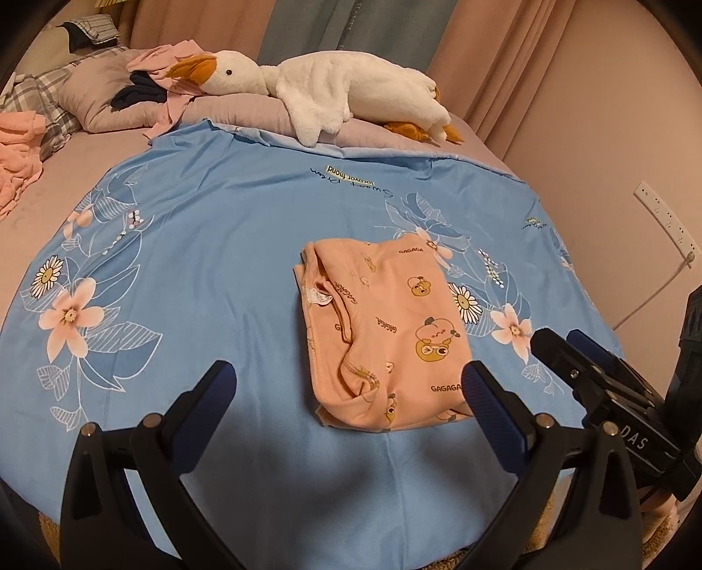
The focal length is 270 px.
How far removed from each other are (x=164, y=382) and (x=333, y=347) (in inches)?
6.03

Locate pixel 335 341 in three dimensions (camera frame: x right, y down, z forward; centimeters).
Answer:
(-1.3, 4.2, 20.6)

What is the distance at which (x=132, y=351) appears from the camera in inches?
7.22

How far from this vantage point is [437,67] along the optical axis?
3.203ft

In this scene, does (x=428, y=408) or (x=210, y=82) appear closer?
(x=428, y=408)

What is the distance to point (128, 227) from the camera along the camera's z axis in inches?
10.28

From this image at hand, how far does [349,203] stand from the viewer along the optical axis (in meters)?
0.443

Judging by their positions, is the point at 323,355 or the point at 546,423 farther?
the point at 323,355

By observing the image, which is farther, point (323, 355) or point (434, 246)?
point (434, 246)

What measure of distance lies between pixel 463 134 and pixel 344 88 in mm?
706

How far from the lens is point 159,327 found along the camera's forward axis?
210 millimetres

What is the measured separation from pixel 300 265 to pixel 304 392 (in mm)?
149

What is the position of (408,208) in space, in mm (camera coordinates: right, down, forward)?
(108, -151, 498)

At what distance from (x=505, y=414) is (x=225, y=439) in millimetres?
194

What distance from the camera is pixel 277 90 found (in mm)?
537

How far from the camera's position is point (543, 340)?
12.5 centimetres

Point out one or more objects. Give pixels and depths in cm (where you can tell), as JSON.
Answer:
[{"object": "wall socket strip", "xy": [667, 219]}, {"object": "small peach garment", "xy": [386, 333], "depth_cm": 24.9}, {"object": "blue floral bedspread", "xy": [211, 246], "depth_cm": 29.3}, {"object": "white plush goose", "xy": [325, 88], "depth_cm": 50.7}]

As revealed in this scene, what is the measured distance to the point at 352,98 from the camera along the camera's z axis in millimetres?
563
